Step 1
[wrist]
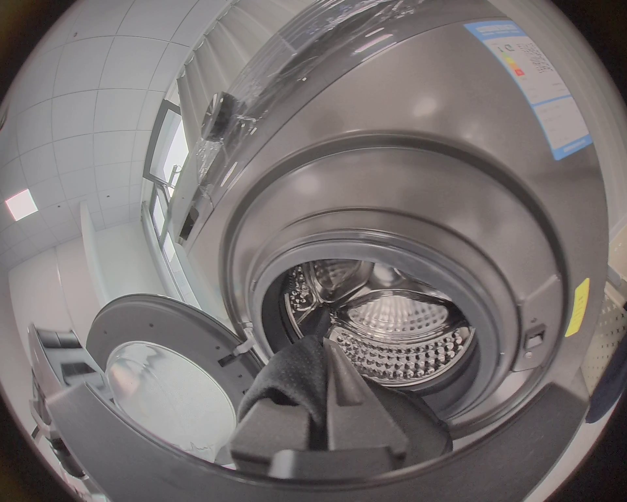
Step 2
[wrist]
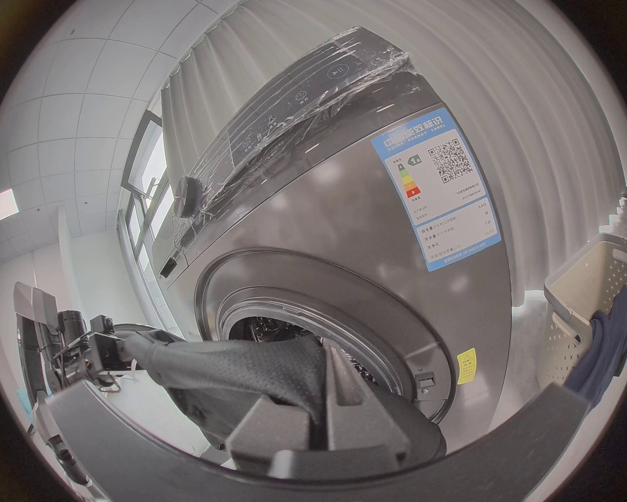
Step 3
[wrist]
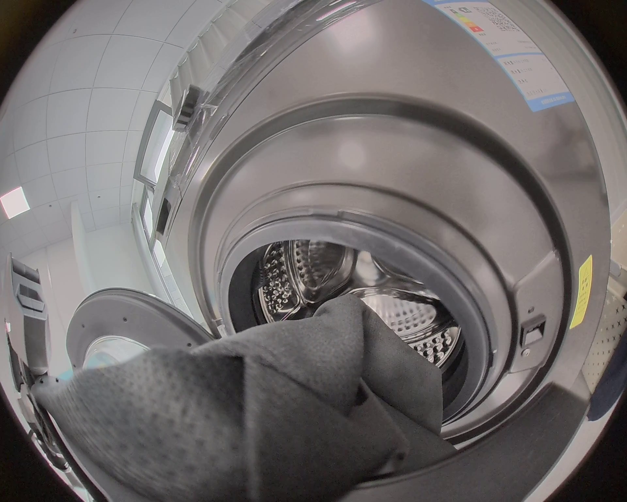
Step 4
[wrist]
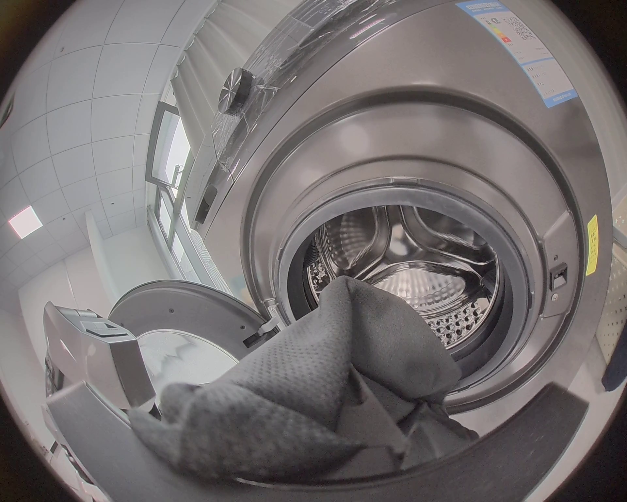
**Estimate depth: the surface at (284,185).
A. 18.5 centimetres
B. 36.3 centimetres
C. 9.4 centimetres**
A. 18.5 centimetres

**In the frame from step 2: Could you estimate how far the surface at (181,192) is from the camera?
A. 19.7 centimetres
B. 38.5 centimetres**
A. 19.7 centimetres

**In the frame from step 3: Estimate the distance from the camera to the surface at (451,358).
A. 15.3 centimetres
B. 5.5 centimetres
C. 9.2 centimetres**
A. 15.3 centimetres

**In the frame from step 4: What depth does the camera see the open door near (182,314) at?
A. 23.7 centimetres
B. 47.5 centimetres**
A. 23.7 centimetres

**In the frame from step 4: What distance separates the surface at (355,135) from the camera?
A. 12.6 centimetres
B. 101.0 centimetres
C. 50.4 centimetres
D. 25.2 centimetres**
A. 12.6 centimetres

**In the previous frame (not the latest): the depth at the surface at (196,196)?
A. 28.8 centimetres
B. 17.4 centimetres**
B. 17.4 centimetres

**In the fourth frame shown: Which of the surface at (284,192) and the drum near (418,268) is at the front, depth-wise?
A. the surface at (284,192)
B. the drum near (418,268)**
A. the surface at (284,192)

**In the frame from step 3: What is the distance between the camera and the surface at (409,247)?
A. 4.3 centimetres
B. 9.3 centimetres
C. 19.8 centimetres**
B. 9.3 centimetres

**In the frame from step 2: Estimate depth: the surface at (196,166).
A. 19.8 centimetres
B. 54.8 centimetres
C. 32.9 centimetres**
A. 19.8 centimetres

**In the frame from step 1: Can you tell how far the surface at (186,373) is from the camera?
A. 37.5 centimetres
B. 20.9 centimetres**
B. 20.9 centimetres

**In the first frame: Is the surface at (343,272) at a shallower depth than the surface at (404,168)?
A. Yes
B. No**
B. No

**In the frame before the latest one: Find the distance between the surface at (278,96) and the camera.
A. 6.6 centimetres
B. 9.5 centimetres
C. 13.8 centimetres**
B. 9.5 centimetres

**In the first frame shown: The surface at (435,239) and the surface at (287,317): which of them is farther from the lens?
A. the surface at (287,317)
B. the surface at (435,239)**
A. the surface at (287,317)

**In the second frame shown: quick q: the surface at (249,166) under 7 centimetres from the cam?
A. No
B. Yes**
A. No

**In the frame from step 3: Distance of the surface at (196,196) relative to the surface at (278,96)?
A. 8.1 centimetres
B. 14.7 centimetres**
B. 14.7 centimetres

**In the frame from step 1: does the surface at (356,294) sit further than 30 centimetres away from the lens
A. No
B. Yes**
B. Yes

